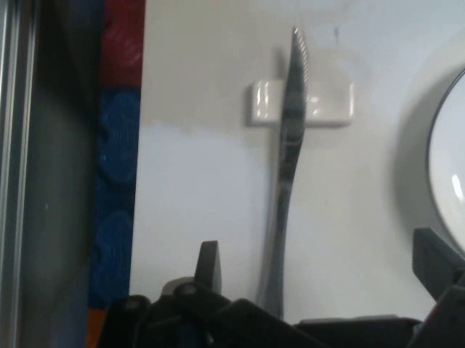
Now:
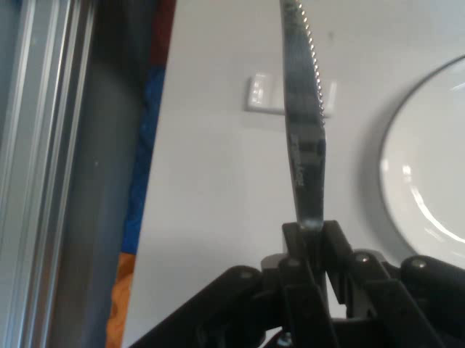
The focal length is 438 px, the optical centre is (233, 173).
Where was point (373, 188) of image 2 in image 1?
[410, 201]
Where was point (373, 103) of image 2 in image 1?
[397, 103]
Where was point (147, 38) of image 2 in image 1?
[95, 57]
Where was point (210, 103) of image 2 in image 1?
[202, 120]
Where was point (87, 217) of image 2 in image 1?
[44, 273]
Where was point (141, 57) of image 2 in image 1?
[90, 79]
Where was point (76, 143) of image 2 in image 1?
[26, 185]
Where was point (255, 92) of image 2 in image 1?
[259, 102]
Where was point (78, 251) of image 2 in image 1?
[38, 316]
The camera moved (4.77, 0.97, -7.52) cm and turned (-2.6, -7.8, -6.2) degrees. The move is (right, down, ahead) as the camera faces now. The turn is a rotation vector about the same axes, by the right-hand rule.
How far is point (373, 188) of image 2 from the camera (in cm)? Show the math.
Same point in image 1: (410, 201)
Lens distortion: small
Corrected for the turn = (410, 201) rotated by (2.6, 7.8, 6.2) degrees = (480, 206)
Shift in x = 480 − 373 = 107 px
Pixels from centre = 480 − 233 = 247 px
Depth = (focal length × move right − pixels from centre × move ahead) ÷ shift = (438 × 4.77 − 247 × (-7.52)) ÷ 107 = (2089.26 − (-1857.44)) ÷ 107 = 3946.7 ÷ 107 = 36.9 cm
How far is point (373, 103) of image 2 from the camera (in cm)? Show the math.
Same point in image 1: (397, 103)
Lens distortion: small
Corrected for the turn = (397, 103) rotated by (2.6, 7.8, 6.2) degrees = (479, 100)
Shift in x = 479 − 373 = 106 px
Pixels from centre = 479 − 233 = 246 px
Depth = (focal length × move right − pixels from centre × move ahead) ÷ shift = (438 × 4.77 − 246 × (-7.52)) ÷ 106 = (2089.26 − (-1849.92)) ÷ 106 = 3939.18 ÷ 106 = 37.2 cm
